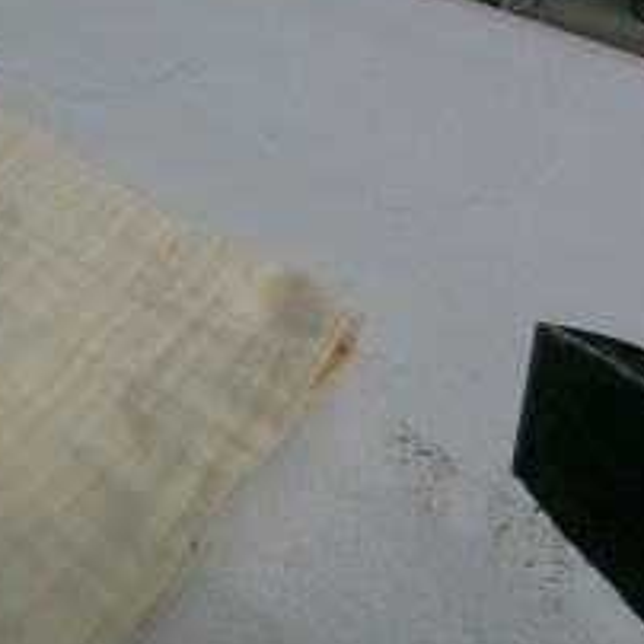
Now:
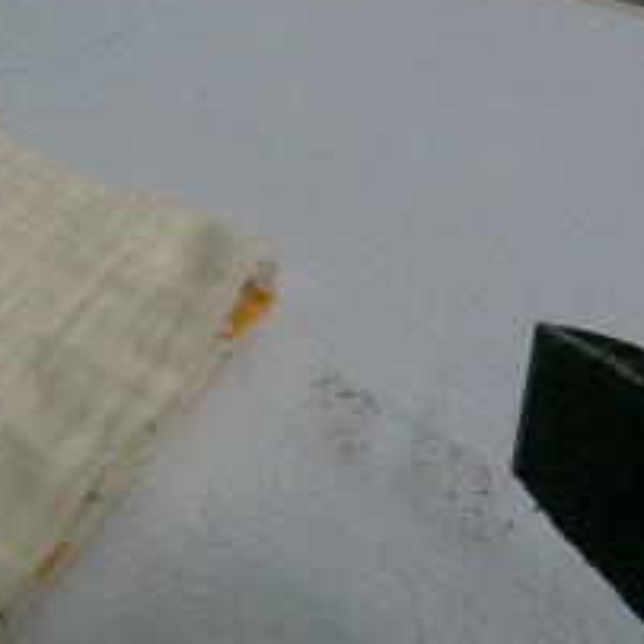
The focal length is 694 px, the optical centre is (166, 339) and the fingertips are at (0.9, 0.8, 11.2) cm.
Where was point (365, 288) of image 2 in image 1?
[437, 346]
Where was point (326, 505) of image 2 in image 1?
[409, 565]
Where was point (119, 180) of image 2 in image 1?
[199, 220]
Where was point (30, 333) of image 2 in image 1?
[121, 372]
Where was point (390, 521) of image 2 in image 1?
[471, 585]
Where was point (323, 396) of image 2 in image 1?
[402, 454]
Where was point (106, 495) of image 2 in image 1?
[201, 543]
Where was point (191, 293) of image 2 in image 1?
[284, 346]
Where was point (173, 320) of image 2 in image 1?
[268, 372]
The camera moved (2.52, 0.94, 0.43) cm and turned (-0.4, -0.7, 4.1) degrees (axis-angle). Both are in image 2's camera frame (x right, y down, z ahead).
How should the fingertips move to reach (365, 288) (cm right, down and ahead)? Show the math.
Same point in image 1: (437, 346)
Lens distortion: small
With the camera's turn undone = (437, 346) rotated by (0.4, 0.7, -4.1) degrees = (446, 321)
Disparity in x = 446 - 365 = 81 px
Pixels from centre = 446 - 166 = 280 px
Depth = (focal length × move right - pixels from centre × move ahead) / disparity = (694 × 2.52 - 280 × 0.43) / 81 = (1748.88 - 120.4) / 81 = 1628.48 / 81 = 20.1 cm
Right of the camera = (x - centre x) × depth / focal length = (365 - 166) × 20.1 / 694 = 5.8 cm
Down from the camera = (y - centre y) × depth / focal length = (288 - 339) × 20.1 / 694 = -1.5 cm
Offset = (right, down, depth) - fingertips = (5.8, -1.5, 20.1) - (0.9, 0.8, 11.2) = (4.9, -2.3, 8.9) cm
Between the fingers? no
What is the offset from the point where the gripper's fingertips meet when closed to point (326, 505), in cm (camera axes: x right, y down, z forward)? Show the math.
Same point in image 1: (409, 565)
Lens distortion: small
With the camera's turn undone = (409, 565) rotated by (0.4, 0.7, -4.1) degrees = (433, 542)
Disparity in x = 433 - 326 = 107 px
Pixels from centre = 433 - 166 = 267 px
Depth = (focal length × move right - pixels from centre × move ahead) / disparity = (694 × 2.52 - 267 × 0.43) / 107 = (1748.88 - 114.81) / 107 = 1634.07 / 107 = 15.3 cm
Right of the camera = (x - centre x) × depth / focal length = (326 - 166) × 15.3 / 694 = 3.5 cm
Down from the camera = (y - centre y) × depth / focal length = (505 - 339) × 15.3 / 694 = 3.7 cm
Offset = (right, down, depth) - fingertips = (3.5, 3.7, 15.3) - (0.9, 0.8, 11.2) = (2.6, 2.9, 4.1) cm
Between the fingers? no
